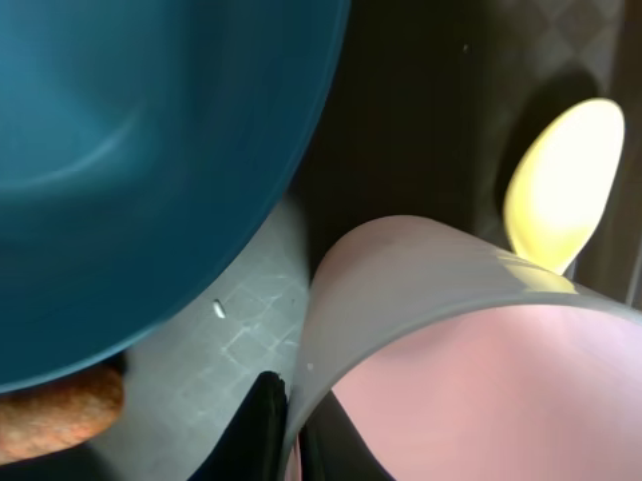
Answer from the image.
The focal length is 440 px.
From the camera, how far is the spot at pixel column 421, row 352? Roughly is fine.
roughly 14 centimeters
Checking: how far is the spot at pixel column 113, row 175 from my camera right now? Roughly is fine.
roughly 13 centimeters
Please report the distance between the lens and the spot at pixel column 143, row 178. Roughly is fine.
roughly 13 centimeters
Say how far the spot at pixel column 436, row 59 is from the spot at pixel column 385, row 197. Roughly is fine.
roughly 4 centimeters
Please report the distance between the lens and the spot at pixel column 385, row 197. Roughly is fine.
roughly 14 centimeters
